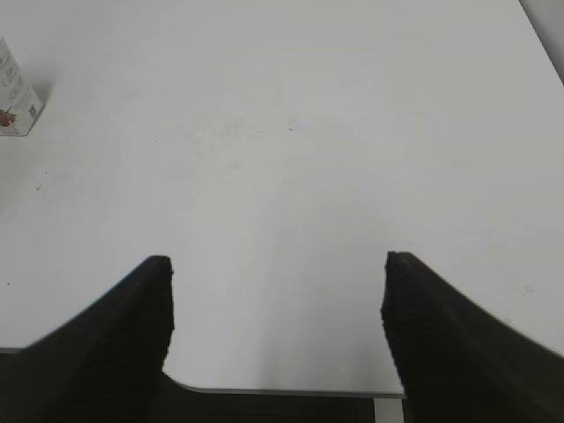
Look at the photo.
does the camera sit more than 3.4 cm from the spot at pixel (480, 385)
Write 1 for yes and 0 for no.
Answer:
1
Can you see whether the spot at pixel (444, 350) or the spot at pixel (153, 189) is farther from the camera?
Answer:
The spot at pixel (153, 189)
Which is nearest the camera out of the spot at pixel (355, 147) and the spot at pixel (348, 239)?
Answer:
The spot at pixel (348, 239)
